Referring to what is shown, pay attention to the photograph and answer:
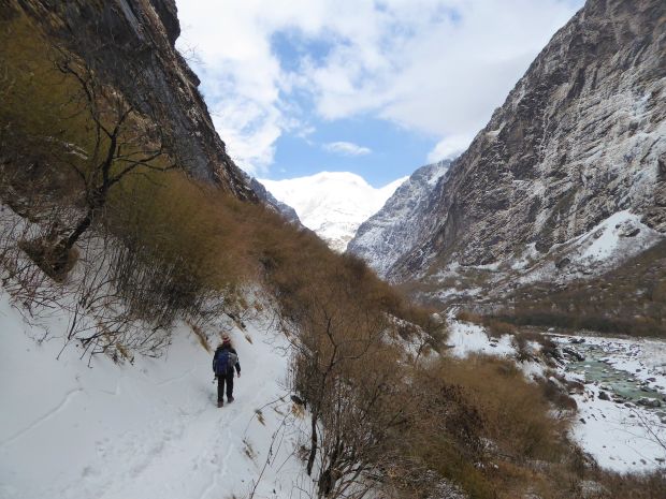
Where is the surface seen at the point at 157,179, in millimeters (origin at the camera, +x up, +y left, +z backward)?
(1425, 3583, -9258)

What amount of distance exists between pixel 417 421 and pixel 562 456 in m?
12.6

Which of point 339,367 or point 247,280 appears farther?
point 247,280

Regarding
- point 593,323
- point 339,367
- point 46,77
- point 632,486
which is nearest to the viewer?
point 46,77

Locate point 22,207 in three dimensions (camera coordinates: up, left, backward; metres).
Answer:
(0.62, 4.63, -6.75)

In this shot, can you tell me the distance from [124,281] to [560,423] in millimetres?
20642

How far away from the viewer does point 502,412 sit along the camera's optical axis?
17.6 m

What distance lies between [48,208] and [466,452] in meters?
12.2

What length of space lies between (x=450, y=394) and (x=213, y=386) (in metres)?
9.17

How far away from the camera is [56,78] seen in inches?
278

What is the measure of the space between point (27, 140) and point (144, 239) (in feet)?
10.0

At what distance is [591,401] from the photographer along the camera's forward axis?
27938mm

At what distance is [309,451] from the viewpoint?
354 inches

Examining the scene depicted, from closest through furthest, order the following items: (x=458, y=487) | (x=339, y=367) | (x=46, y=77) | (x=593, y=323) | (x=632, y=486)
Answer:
(x=46, y=77), (x=339, y=367), (x=458, y=487), (x=632, y=486), (x=593, y=323)

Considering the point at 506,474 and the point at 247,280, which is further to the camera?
the point at 247,280

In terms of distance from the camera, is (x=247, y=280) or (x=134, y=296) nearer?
(x=134, y=296)

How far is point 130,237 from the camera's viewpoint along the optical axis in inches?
355

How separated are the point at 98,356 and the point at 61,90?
4.15 m

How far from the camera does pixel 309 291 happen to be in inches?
756

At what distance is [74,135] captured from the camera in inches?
296

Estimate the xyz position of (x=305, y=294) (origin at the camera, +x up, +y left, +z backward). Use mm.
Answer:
(-1962, 1191, -19734)

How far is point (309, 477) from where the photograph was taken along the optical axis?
27.0ft

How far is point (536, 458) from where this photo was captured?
16.9 metres
